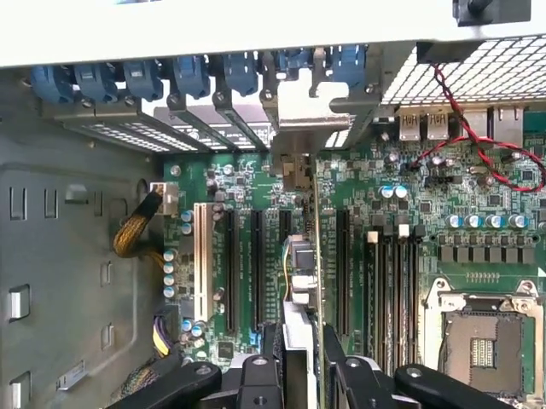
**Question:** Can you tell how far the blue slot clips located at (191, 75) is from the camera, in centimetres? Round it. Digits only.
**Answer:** 13

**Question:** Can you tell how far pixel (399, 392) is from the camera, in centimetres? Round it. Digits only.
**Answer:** 10

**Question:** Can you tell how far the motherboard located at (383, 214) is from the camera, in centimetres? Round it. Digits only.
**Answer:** 24

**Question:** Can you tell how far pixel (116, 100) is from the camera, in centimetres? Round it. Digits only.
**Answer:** 15

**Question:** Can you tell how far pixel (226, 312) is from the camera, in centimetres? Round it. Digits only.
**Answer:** 25

